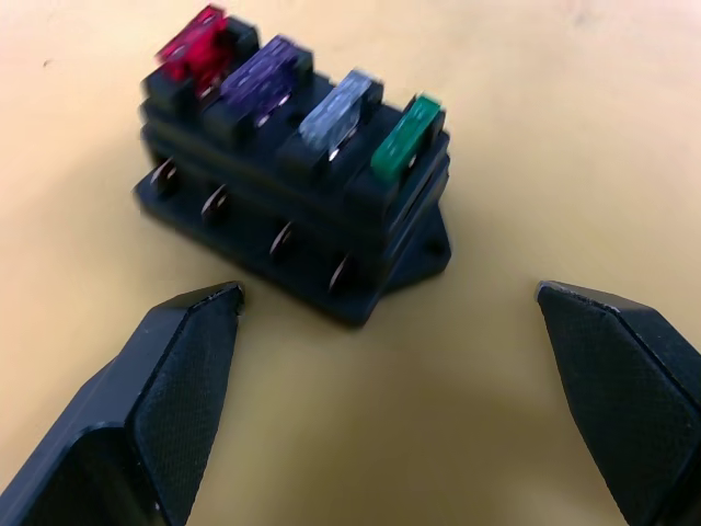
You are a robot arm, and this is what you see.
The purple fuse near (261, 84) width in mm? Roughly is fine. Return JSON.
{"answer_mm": 11}
